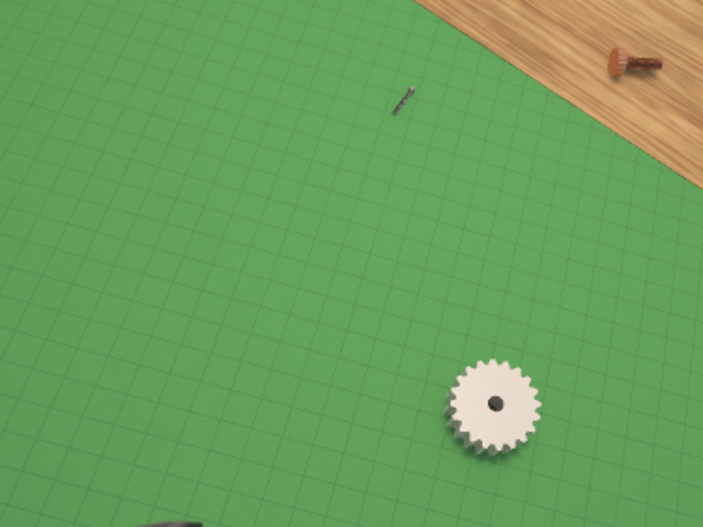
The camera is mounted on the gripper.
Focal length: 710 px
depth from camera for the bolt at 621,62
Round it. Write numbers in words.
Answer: nineteen inches
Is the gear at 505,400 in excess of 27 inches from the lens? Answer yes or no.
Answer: no
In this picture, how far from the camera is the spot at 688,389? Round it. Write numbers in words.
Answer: sixteen inches
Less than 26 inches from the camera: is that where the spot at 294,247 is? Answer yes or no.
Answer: yes
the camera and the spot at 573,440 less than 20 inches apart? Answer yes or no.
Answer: yes
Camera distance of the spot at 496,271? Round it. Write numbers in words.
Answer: seventeen inches
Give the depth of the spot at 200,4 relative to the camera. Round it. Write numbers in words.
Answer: twenty inches
